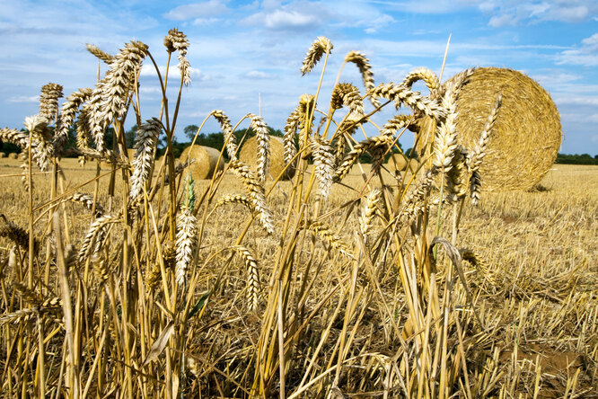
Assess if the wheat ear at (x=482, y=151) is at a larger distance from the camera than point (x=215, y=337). no
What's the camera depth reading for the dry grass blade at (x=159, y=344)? 52.0 centimeters
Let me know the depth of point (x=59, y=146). 54.5 centimeters
